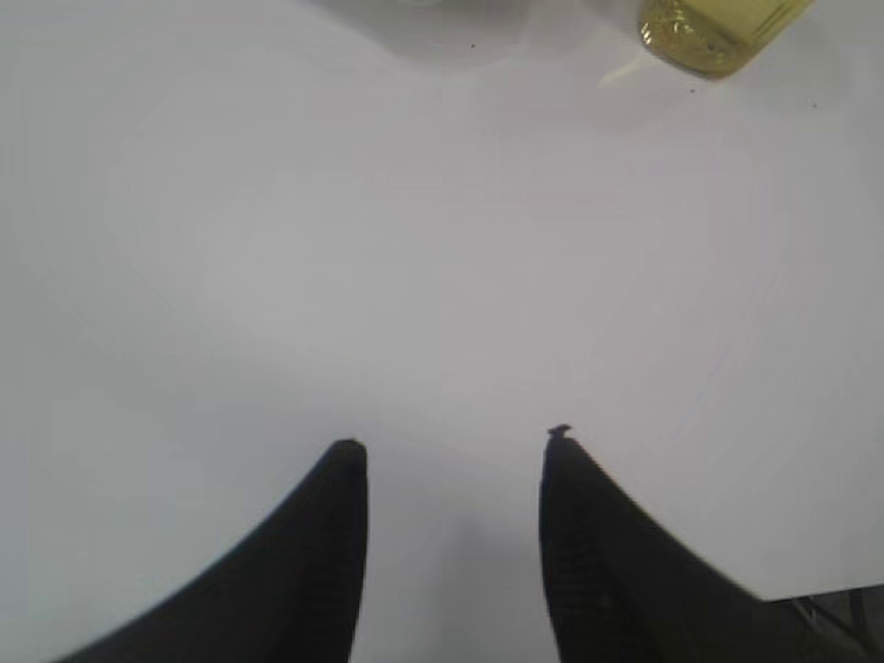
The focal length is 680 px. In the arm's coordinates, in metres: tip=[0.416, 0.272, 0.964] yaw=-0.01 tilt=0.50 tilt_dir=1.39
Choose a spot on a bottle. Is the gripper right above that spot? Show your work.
Bottle: pixel (710, 37)
Spot straight below the gripper: (409, 427)
Error right in the picture: about 0.142 m
Error up in the picture: about 0.189 m
Picture right, in the arm's axes = (cos(yaw), sin(yaw)) = (cos(-0.01), sin(-0.01)) = (1.000, -0.010)
Picture up, in the arm's axes = (-sin(yaw), cos(yaw)) = (0.010, 1.000)
Move = error right * picture right + error up * picture up = 0.142 * (1.000, -0.010) + 0.189 * (0.010, 1.000) = (0.144, 0.188) m
New position = tip + move = (0.416, 0.272) + (0.144, 0.188) = (0.560, 0.460) m
Length of the move = sqrt(0.144^2 + 0.188^2) = 0.237 m
Lined up (within 0.02 m)? 0.237 >= 0.02, so no
